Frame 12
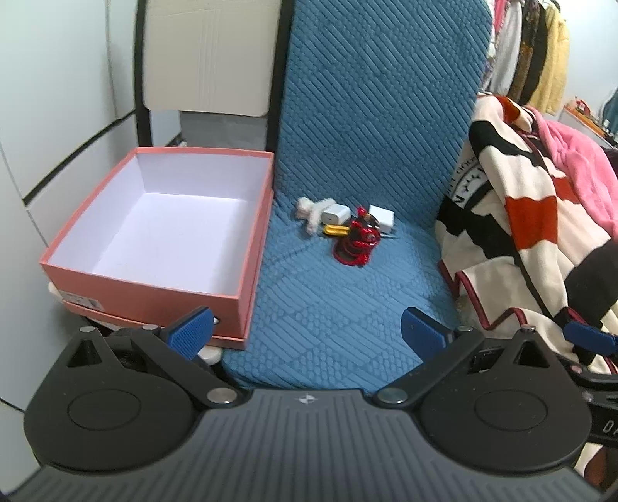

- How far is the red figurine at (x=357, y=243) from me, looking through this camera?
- 51.2 centimetres
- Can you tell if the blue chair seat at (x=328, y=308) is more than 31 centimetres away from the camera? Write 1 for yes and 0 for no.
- 1
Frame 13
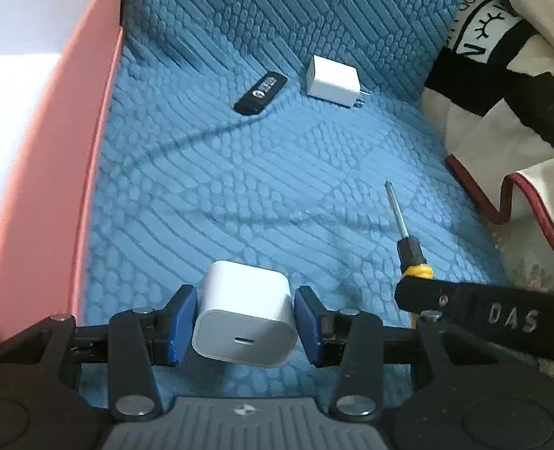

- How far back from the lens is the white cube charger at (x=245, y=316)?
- 13.5 centimetres
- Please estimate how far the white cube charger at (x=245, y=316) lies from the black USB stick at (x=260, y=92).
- 28.2 centimetres
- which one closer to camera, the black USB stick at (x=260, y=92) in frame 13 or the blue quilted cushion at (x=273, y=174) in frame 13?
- the blue quilted cushion
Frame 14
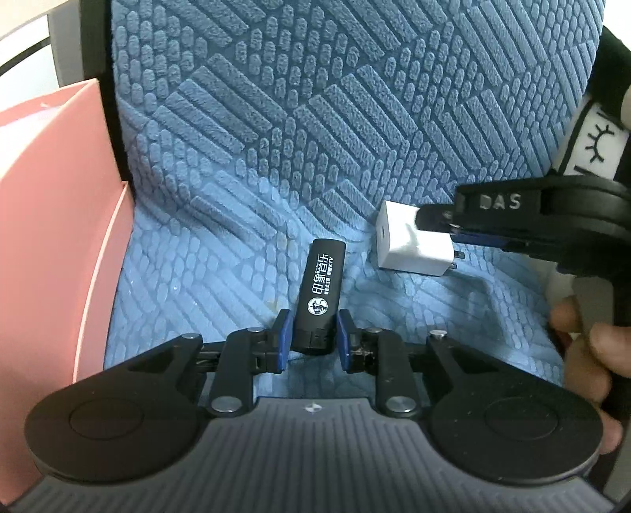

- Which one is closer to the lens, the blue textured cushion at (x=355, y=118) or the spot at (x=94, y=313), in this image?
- the spot at (x=94, y=313)
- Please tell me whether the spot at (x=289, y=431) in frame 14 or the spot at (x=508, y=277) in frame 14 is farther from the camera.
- the spot at (x=508, y=277) in frame 14
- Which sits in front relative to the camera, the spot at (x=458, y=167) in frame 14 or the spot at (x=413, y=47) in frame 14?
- the spot at (x=413, y=47) in frame 14
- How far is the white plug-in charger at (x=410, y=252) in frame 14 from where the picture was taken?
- 21.0 centimetres
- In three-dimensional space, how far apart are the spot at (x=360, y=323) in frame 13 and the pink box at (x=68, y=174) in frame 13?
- 15.2 centimetres
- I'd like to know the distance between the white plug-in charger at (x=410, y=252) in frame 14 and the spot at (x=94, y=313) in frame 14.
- 21.7 centimetres
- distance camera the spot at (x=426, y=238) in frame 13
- 31.6 centimetres
